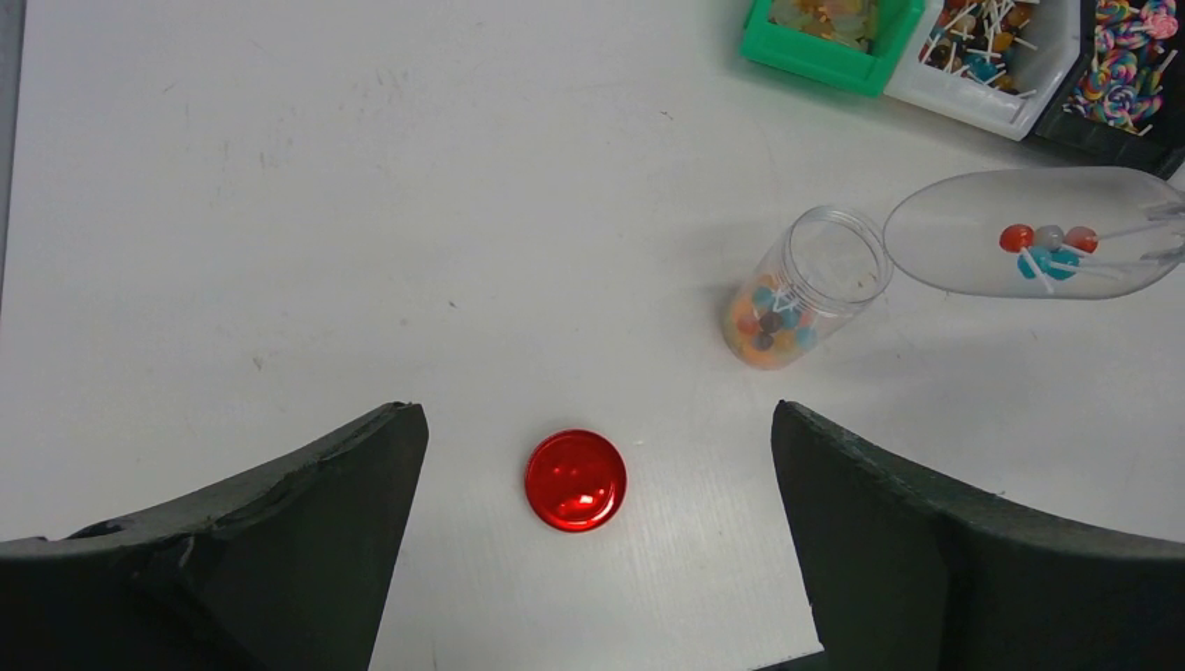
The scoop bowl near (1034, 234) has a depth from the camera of 0.288 m.
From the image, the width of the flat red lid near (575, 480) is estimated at 0.066 m.
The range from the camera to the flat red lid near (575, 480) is 0.392 m.
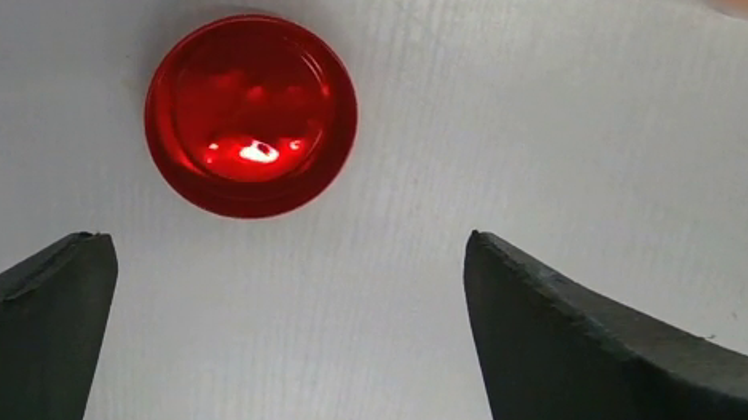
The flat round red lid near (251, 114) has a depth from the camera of 0.221 m.
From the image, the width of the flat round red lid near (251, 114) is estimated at 0.068 m.
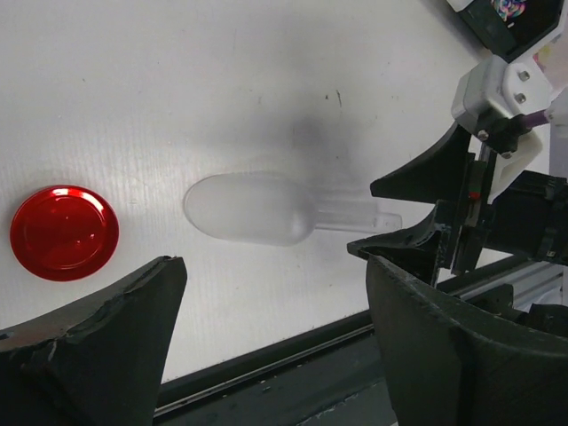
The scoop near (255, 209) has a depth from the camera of 0.341 m.
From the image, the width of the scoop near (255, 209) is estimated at 0.061 m.
